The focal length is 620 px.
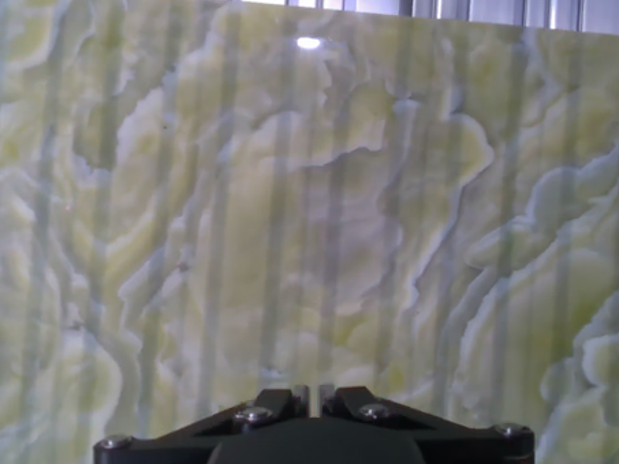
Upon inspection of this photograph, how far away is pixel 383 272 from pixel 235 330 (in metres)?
0.11

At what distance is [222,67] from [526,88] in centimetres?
21.3

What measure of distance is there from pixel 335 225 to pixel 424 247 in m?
0.06

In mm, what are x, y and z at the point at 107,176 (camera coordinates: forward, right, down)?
(428, -139, -38)

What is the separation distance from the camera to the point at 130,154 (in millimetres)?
429

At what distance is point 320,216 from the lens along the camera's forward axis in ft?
1.40

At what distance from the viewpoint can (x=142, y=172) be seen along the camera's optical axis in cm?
42.9

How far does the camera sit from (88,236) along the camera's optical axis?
428 mm

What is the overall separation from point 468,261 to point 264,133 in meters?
0.17

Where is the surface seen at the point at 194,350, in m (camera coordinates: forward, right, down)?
(0.426, -0.079, 0.081)

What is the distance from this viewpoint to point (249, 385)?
0.42m

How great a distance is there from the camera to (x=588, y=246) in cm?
42.5

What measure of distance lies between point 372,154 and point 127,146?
6.65 inches

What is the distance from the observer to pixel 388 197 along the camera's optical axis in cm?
42.6

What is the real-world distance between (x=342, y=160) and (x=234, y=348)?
0.15 m

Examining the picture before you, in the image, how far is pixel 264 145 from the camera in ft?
1.41

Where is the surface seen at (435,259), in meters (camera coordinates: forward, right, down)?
(0.425, 0.087, 0.019)

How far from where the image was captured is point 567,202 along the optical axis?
426 mm
